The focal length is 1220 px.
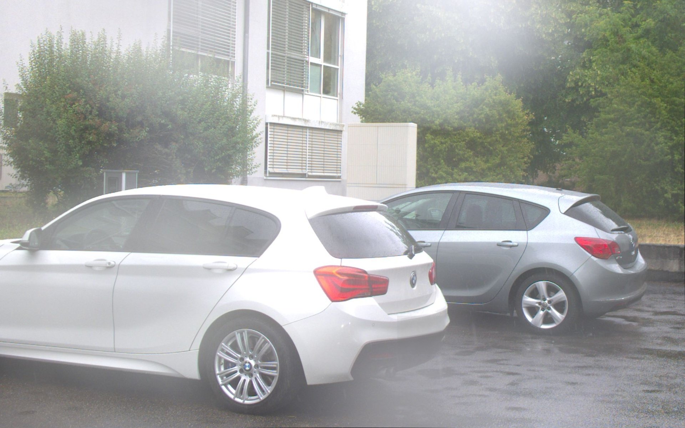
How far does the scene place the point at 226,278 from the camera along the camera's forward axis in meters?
7.82

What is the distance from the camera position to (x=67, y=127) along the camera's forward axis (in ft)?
49.3

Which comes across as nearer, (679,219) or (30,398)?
(30,398)

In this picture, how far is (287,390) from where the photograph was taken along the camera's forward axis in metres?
7.63

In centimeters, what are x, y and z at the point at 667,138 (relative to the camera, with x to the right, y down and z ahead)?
(668, -144, 2496)

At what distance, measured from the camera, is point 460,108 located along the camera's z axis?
88.8 feet

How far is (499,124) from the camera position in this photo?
27.5 metres

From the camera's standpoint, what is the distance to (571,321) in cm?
1203

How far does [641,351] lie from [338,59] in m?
23.7

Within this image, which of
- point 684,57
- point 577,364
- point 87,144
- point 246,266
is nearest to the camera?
point 246,266

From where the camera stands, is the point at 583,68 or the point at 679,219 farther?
the point at 583,68

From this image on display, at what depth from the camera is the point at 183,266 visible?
26.2 feet

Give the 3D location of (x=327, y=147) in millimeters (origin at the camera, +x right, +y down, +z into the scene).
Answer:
(-322, -1556, 31043)

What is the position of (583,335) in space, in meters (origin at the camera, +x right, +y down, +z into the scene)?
(2.68, 1.37, 13.46)

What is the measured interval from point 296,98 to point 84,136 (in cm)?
1475

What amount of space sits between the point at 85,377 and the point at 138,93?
7359 mm

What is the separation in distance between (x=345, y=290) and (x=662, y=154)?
763 inches

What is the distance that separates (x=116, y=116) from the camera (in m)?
15.4

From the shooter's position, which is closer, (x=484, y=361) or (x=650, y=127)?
(x=484, y=361)

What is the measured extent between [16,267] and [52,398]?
3.17ft

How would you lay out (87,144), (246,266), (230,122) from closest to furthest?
(246,266)
(87,144)
(230,122)

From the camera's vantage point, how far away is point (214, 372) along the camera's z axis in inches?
312

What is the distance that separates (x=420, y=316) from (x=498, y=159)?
791 inches
